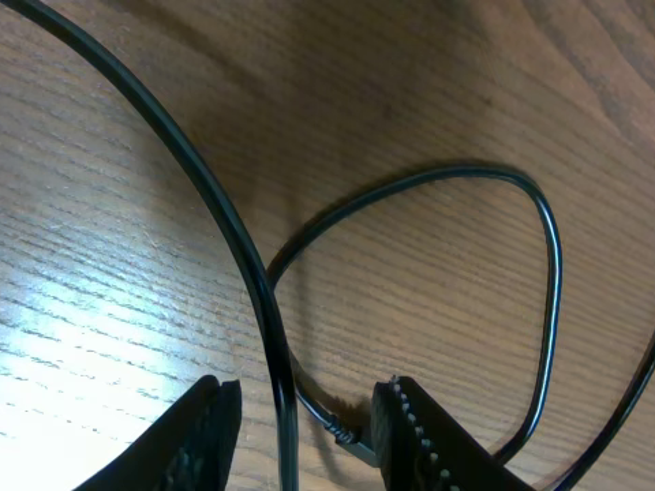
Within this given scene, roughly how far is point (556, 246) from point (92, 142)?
17.2cm

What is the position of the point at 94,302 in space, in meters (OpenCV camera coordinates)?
(-0.071, 0.017, 0.132)

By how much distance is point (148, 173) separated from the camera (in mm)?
128

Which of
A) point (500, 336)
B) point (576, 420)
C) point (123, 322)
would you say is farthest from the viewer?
point (576, 420)

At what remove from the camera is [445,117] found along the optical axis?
15.4 cm

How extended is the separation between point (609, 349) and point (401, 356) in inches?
4.28

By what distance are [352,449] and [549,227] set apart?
11.8cm

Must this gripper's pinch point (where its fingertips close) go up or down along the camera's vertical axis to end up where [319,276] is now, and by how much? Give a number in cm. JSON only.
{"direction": "up", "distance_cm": 2.3}

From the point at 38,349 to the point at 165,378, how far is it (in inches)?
1.55

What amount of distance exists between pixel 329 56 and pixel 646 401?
0.230 m

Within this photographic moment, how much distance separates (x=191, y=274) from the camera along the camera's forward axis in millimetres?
140

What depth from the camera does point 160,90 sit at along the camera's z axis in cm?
12.4

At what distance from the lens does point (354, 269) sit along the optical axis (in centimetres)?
15.8

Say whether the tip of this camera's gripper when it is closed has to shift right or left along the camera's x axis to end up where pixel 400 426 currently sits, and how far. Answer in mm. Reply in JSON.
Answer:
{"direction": "right", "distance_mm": 19}

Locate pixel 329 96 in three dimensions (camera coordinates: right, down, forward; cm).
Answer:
(0.0, -4.7, 14.0)

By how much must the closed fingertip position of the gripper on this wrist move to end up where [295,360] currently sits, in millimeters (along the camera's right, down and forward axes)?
(-6, 8, 65)

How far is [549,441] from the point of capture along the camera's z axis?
213 millimetres

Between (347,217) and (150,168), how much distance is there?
0.212ft

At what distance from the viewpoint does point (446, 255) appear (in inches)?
6.64

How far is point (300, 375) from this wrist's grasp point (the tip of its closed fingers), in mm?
68

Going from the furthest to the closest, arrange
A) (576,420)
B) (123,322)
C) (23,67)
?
(576,420) → (123,322) → (23,67)

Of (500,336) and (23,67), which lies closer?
(23,67)

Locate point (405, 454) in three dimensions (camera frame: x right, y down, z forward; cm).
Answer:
(1.5, 3.9, 8.3)

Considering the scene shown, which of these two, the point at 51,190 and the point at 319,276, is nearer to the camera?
the point at 51,190

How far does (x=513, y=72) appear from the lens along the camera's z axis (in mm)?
158

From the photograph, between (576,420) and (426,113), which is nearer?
(426,113)

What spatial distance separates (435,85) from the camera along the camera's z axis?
0.493ft
